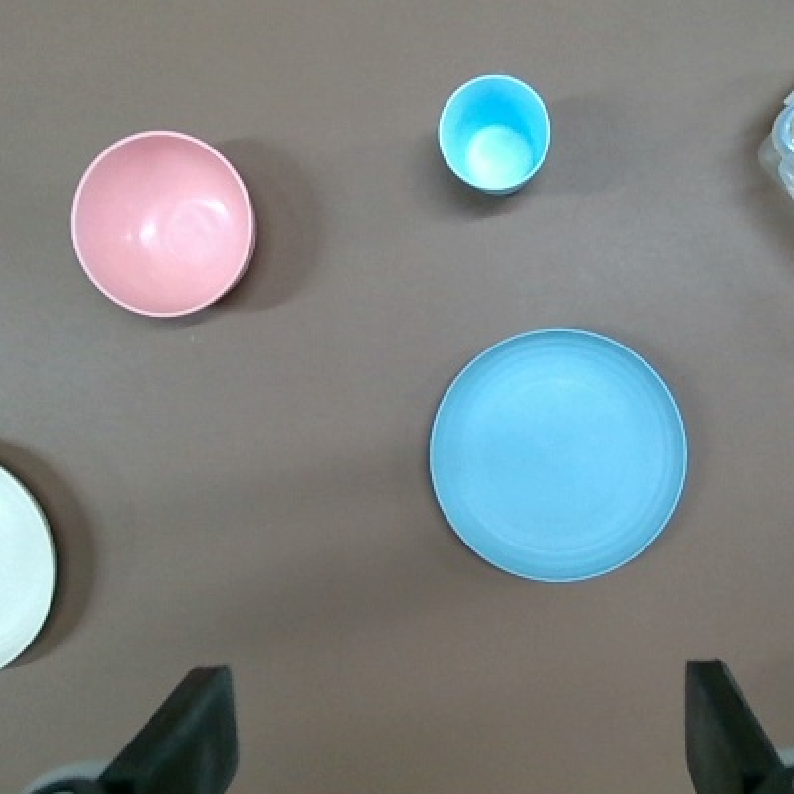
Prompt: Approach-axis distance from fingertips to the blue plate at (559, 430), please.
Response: 44.6 centimeters

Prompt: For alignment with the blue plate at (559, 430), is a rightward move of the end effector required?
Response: yes

